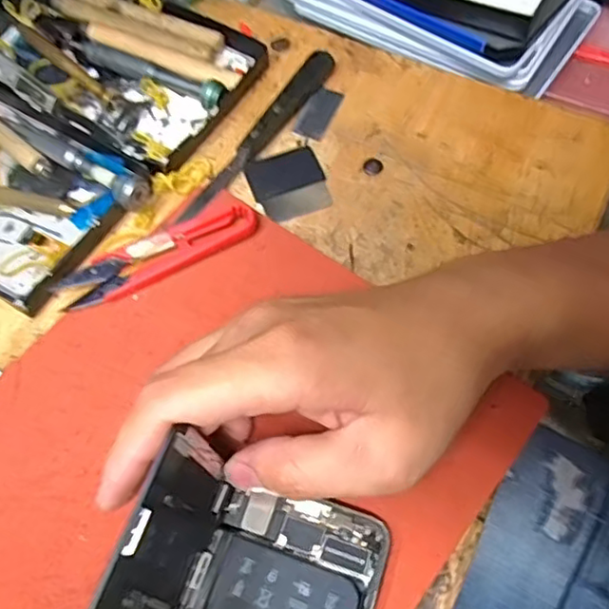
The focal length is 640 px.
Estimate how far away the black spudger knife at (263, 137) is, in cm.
35.0
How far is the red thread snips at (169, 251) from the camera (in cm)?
31.4
